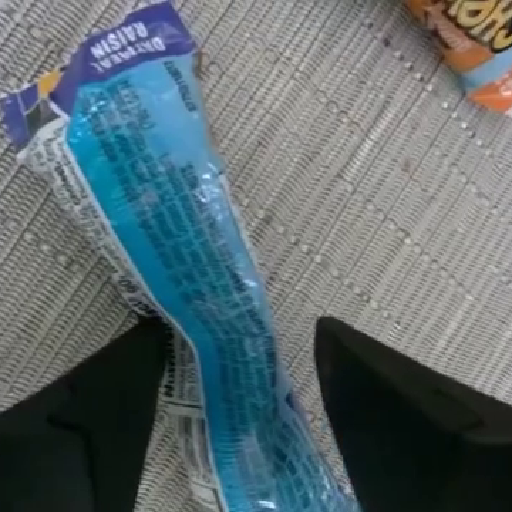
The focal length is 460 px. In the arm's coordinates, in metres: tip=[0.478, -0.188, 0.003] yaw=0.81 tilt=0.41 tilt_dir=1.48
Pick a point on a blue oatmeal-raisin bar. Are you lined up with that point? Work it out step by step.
Blue oatmeal-raisin bar: pixel (165, 285)
Going straight down, the gripper lands at: (241, 341)
Error right in the image ≈ -0.022 m
Error up in the image ≈ 0.016 m
Image right, in the arm's axes = (cos(yaw), sin(yaw)) = (cos(0.81), sin(0.81)) = (0.689, 0.724)
Image up, in the arm's axes = (-sin(yaw), cos(yaw)) = (-0.724, 0.689)
Move = error right · image right + error up · image up = -0.022 · (0.689, 0.724) + 0.016 · (-0.724, 0.689) = (-0.027, -0.005) m
New position = tip + move = (0.478, -0.188) + (-0.027, -0.005) = (0.451, -0.193) m
Distance to move = √((-0.027)² + (-0.005)²) = 0.027 m
Lined up (within 0.02 m)? 0.027 ≥ 0.02, so no
